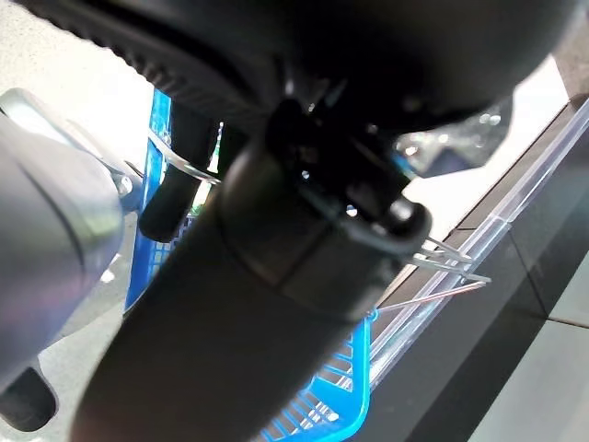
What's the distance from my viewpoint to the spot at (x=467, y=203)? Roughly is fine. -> 71 centimetres
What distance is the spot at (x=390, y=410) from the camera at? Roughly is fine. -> 48 centimetres
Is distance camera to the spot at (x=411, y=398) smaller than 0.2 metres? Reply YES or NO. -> NO
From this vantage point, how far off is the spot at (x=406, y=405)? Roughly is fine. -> 50 centimetres
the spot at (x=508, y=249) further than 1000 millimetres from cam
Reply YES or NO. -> NO
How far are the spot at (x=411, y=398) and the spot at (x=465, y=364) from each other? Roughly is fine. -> 15 centimetres
